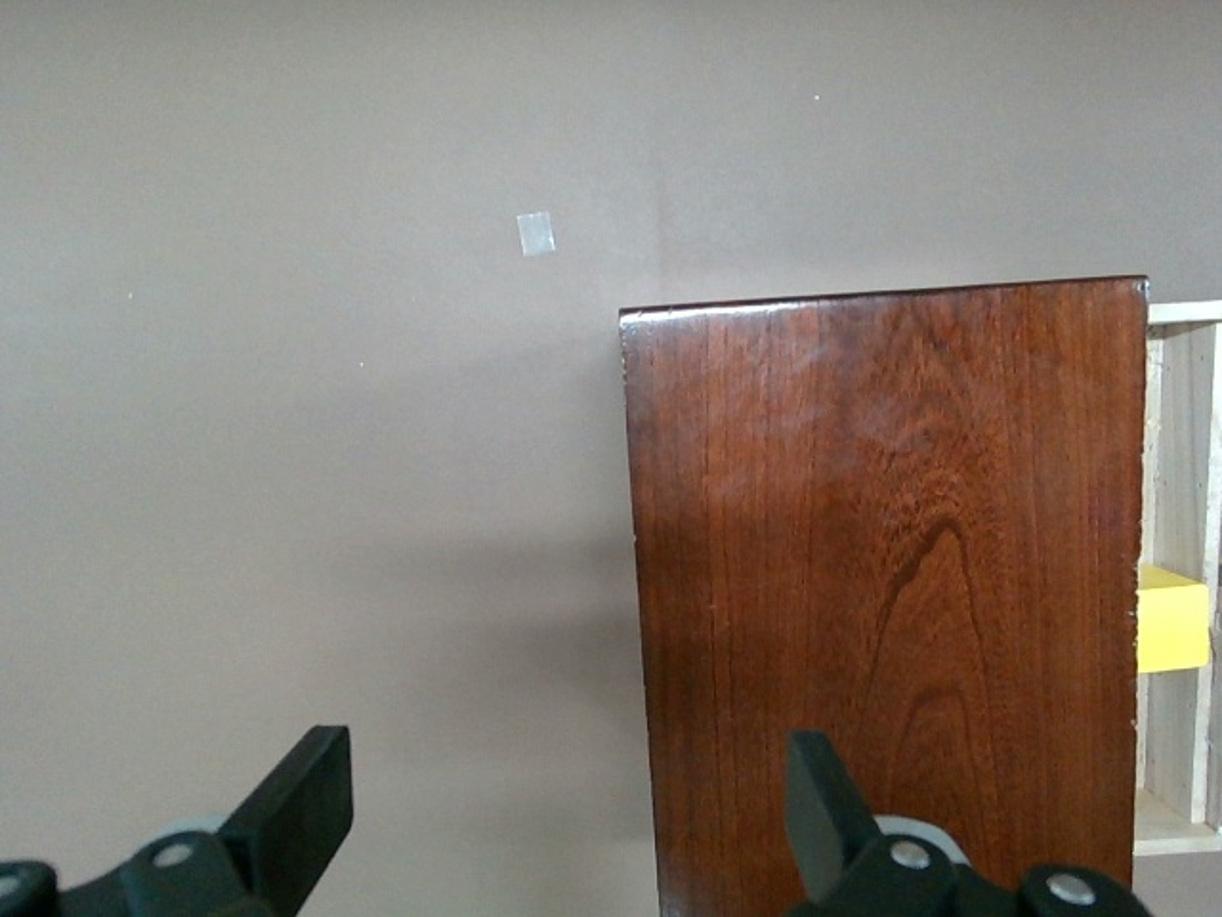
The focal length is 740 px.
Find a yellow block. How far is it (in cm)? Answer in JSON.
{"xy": [1173, 602], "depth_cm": 41.3}
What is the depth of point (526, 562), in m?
0.591
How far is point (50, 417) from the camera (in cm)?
57.8
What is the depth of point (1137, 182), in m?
0.545
